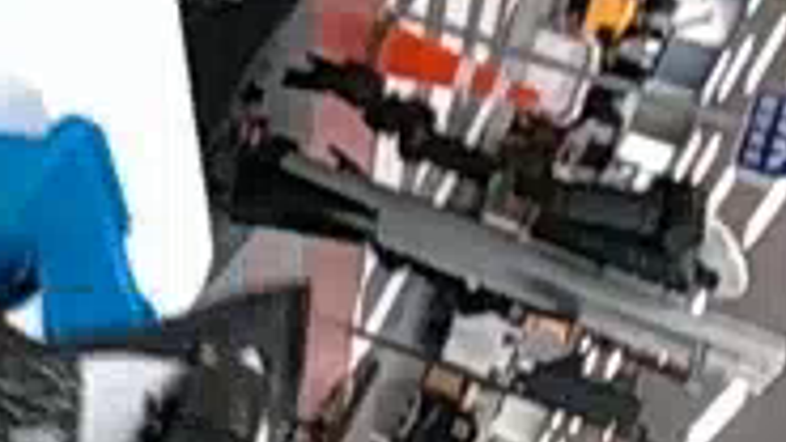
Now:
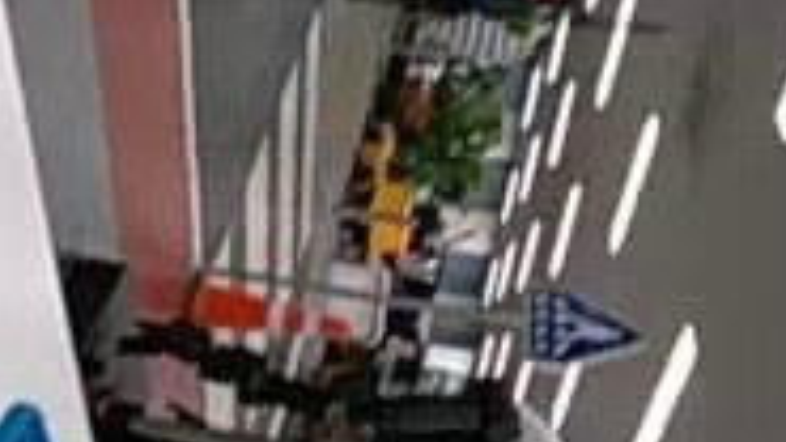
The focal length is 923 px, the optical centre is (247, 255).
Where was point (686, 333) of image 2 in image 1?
out of view
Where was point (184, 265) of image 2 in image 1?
[376, 3]
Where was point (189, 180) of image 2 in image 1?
out of view
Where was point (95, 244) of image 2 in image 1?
out of view
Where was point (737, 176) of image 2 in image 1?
out of view
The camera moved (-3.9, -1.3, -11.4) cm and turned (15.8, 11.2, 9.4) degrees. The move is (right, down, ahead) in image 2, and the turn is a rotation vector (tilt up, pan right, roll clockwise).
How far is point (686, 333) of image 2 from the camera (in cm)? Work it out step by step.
In image 1: out of view, so can't triangulate
Depth by eye ≈ 558.0 cm
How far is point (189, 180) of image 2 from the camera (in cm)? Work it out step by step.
In image 1: out of view, so can't triangulate
Depth by eye ≈ 413.6 cm
